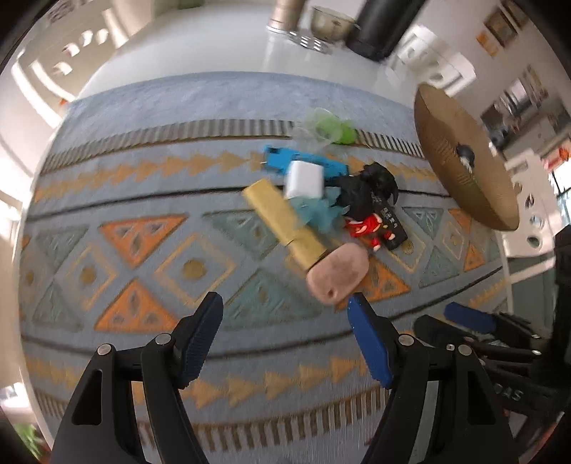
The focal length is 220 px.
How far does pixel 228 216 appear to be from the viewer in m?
0.172

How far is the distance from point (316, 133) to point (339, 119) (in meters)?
0.054

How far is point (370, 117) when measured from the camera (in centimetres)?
25.9

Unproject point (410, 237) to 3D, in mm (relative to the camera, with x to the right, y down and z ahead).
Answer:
(138, -1, 208)

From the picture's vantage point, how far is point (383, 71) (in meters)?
0.355

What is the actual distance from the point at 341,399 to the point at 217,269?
150 millimetres

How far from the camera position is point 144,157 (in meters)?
0.170

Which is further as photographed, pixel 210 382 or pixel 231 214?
pixel 231 214

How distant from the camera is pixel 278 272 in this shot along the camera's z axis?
0.548ft

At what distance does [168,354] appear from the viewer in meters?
0.065

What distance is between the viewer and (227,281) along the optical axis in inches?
6.18

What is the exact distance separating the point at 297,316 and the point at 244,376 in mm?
62

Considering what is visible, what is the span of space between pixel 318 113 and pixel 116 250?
259 millimetres

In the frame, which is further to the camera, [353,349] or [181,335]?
[353,349]

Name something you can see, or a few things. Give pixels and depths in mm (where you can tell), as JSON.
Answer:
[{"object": "white block", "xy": [303, 180], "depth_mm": 167}, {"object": "white counter", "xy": [213, 53]}, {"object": "yellow bar", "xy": [285, 221], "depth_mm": 167}]

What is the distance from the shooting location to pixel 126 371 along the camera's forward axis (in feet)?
0.183

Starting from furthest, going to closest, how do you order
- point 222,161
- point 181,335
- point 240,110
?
1. point 240,110
2. point 222,161
3. point 181,335

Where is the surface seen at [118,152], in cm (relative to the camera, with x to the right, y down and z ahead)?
(-16.9, -8.8, 16.5)
